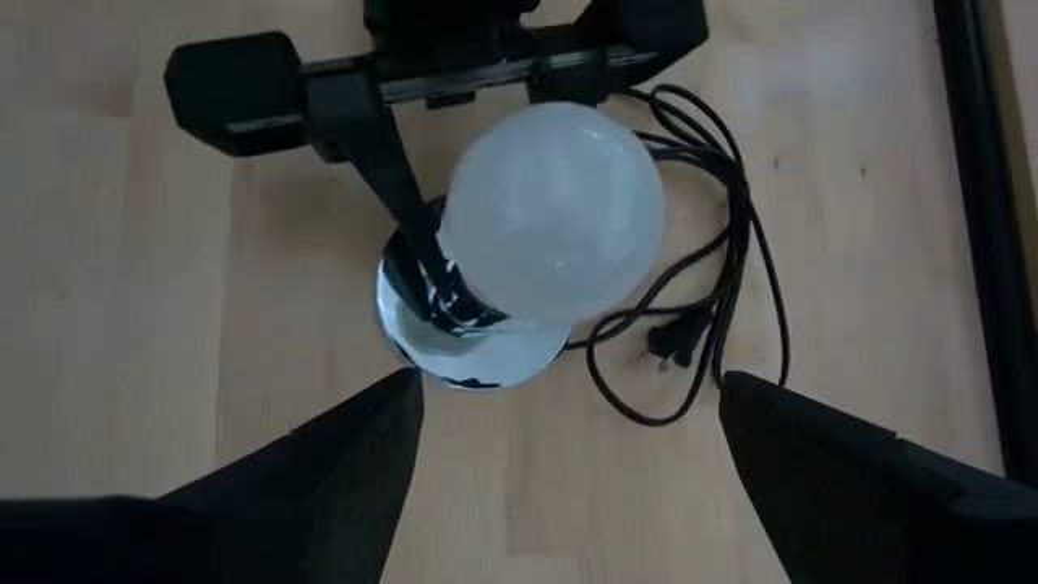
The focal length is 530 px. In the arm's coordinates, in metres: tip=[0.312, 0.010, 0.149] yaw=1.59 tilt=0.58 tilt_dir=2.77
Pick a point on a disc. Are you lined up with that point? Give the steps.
Disc: pixel (463, 351)
Where the gripper would land: (467, 385)
Gap right in the picture ≈ -0.003 m
Gap up in the picture ≈ 0.017 m
Picture right, in the arm's axes = (cos(yaw), sin(yaw)) = (cos(1.59), sin(1.59)) = (-0.019, 1.000)
Picture up, in the arm's axes = (-sin(yaw), cos(yaw)) = (-1.000, -0.019)
Move = gap right × picture right + gap up × picture up = -0.003 × (-0.019, 1.000) + 0.017 × (-1.000, -0.019) = (-0.017, -0.003) m
New position = tip + move = (0.312, 0.010) + (-0.017, -0.003) = (0.295, 0.007) m
Distance to move = √((-0.017)² + (-0.003)²) = 0.017 m
Lined up (within 0.02 m)? 0.017 < 0.02, so yes
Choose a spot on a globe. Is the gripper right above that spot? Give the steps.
Globe: pixel (553, 201)
Where the gripper would land: (467, 385)
Gap right in the picture ≈ 0.000 m
Gap up in the picture ≈ 0.044 m
Picture right, in the arm's axes = (cos(yaw), sin(yaw)) = (cos(1.59), sin(1.59)) = (-0.019, 1.000)
Picture up, in the arm's axes = (-sin(yaw), cos(yaw)) = (-1.000, -0.019)
Move = gap right × picture right + gap up × picture up = 0.000 × (-0.019, 1.000) + 0.044 × (-1.000, -0.019) = (-0.044, -0.001) m
New position = tip + move = (0.312, 0.010) + (-0.044, -0.001) = (0.268, 0.009) m
Distance to move = √((-0.044)² + (-0.001)²) = 0.044 m
Lined up (within 0.02 m)? 0.044 ≥ 0.02, so no
